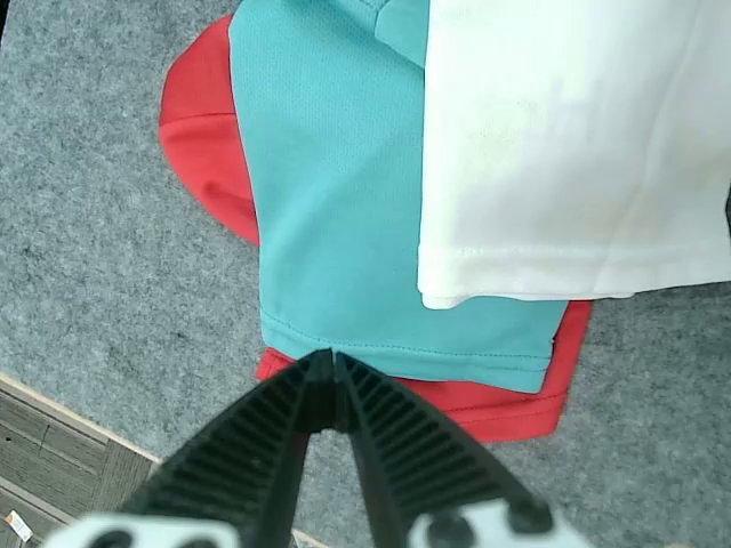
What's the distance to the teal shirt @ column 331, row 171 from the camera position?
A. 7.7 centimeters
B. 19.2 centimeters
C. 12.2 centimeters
B
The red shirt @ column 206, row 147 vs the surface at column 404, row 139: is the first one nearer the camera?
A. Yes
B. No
B
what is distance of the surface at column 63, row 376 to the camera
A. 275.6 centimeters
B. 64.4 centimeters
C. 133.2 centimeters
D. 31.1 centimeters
D
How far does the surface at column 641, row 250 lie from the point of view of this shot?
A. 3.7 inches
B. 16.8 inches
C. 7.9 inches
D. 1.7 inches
C
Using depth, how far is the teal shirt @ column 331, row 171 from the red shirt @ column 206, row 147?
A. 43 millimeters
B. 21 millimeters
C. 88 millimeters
C
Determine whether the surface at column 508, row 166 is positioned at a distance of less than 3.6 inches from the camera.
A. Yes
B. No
B
